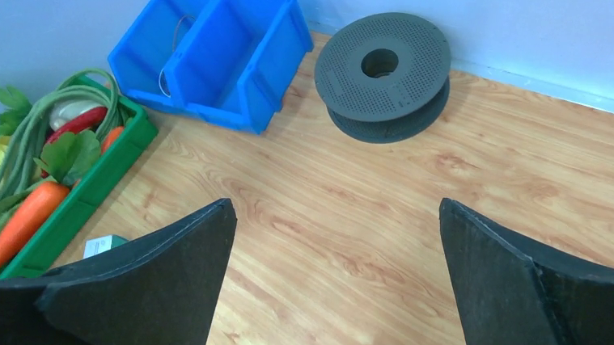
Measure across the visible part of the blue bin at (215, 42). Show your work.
True span ≈ 31.8 cm
Edge pixels: (132, 23), (299, 65)
Span in pixels = sqrt((299 - 132)^2 + (65 - 23)^2) = 172 px
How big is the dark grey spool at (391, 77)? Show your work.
True span ≈ 19.1 cm
Edge pixels: (315, 77), (447, 77)
Span in pixels = 447 - 315 = 132 px
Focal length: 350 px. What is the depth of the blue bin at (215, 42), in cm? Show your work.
Distance from the camera = focal length * true span / span in pixels = 350 * 31.8 / 172 = 64.7 cm
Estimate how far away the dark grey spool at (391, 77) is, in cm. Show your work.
Distance from the camera = focal length * true span / span in pixels = 350 * 19.1 / 132 = 50.6 cm
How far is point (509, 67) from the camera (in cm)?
52.1
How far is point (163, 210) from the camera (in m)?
0.574
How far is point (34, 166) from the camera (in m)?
0.609
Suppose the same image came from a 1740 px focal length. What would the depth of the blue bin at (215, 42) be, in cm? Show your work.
Distance from the camera = focal length * true span / span in pixels = 1740 * 31.8 / 172 = 321.7 cm
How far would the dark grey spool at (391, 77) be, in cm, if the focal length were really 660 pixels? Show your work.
Distance from the camera = focal length * true span / span in pixels = 660 * 19.1 / 132 = 95.5 cm
